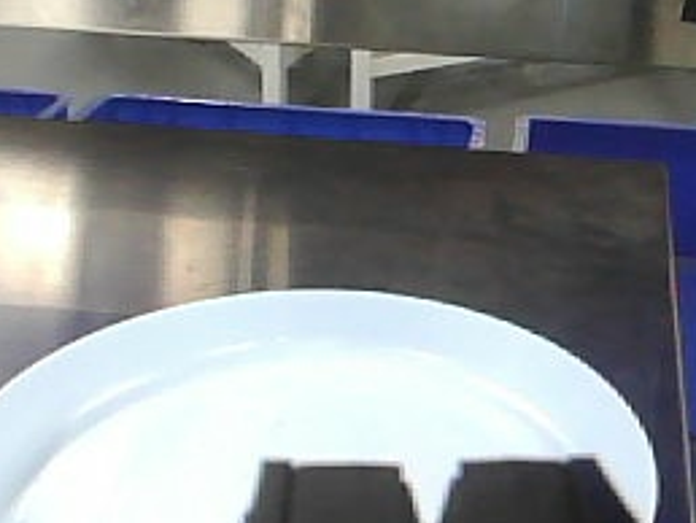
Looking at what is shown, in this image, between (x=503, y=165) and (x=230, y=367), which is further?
(x=503, y=165)

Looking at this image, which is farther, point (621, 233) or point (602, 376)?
point (621, 233)

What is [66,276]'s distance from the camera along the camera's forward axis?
0.498 metres

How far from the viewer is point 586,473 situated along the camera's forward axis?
0.366ft

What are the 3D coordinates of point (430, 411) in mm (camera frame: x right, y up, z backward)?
(25, -46, -409)

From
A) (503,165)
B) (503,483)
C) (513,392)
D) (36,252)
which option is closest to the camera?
(503,483)

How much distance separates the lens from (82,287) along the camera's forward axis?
491 millimetres

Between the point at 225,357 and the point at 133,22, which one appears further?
the point at 133,22

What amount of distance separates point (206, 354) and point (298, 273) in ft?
0.265

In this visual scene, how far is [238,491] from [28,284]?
0.508 feet

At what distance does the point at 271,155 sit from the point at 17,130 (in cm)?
12.3

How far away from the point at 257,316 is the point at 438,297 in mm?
77

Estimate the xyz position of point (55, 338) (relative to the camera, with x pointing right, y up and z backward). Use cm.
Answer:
(-9.8, -2.5, -45.6)

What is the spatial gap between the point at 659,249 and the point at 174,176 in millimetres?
213

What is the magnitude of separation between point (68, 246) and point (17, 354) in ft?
0.281

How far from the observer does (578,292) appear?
0.483m

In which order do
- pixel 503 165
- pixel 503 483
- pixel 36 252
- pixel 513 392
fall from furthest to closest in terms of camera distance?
pixel 503 165, pixel 36 252, pixel 513 392, pixel 503 483

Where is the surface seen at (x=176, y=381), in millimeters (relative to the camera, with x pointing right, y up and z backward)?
(-53, -37, -421)

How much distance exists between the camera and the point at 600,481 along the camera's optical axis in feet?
0.365

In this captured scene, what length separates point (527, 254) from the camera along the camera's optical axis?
511 millimetres

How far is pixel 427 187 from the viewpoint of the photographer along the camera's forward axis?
57.3cm

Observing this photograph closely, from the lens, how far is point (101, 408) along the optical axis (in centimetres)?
40.7

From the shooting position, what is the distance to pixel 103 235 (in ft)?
1.738
